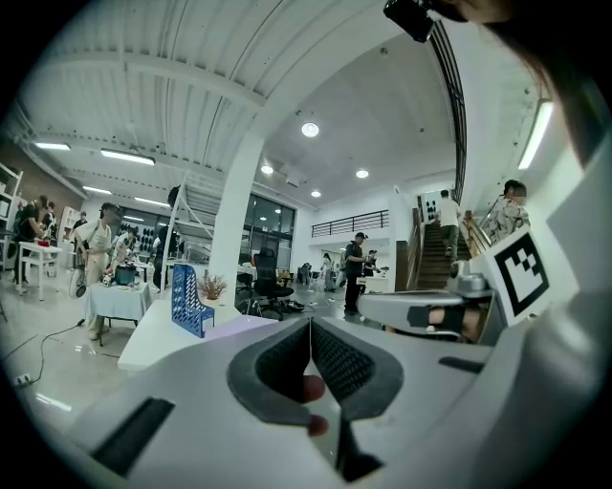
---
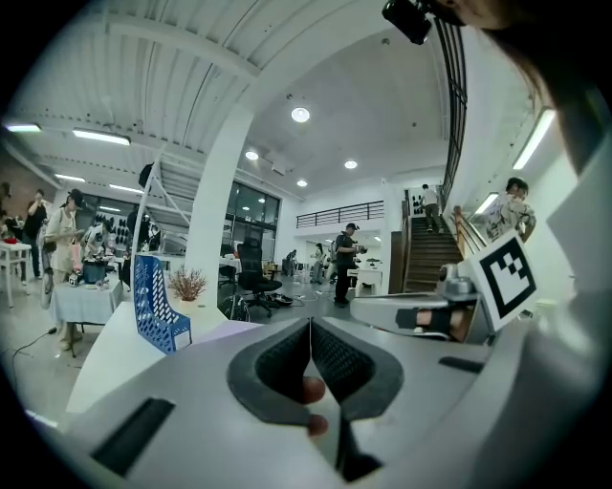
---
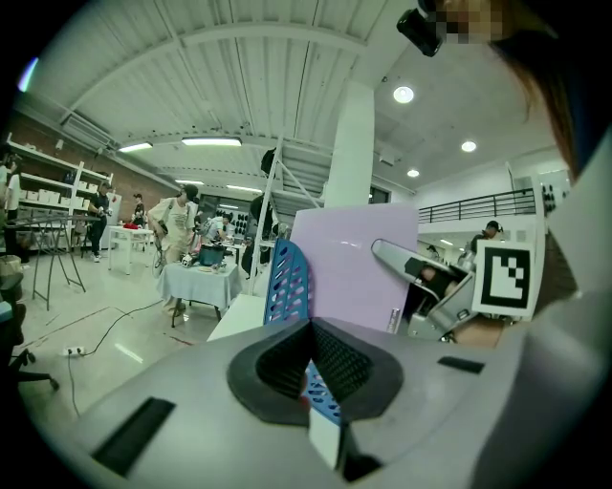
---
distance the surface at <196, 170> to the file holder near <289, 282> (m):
5.5
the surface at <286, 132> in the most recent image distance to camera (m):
2.1
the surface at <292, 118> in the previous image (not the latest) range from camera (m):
4.1
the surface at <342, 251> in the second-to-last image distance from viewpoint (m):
2.9
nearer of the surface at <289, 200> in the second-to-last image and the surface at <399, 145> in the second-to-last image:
surface at <399, 145> in the second-to-last image
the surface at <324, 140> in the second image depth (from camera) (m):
5.0
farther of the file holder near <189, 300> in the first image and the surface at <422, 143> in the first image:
surface at <422, 143> in the first image
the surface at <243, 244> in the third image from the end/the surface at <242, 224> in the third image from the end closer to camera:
surface at <242, 224> in the third image from the end
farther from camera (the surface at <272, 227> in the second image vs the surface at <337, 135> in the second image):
surface at <272, 227> in the second image
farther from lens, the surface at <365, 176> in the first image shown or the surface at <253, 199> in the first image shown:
surface at <253, 199> in the first image shown
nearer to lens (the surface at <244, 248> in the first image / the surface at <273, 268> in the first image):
surface at <273, 268> in the first image
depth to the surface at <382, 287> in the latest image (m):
0.2
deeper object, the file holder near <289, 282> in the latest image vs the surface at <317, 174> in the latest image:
surface at <317, 174> in the latest image
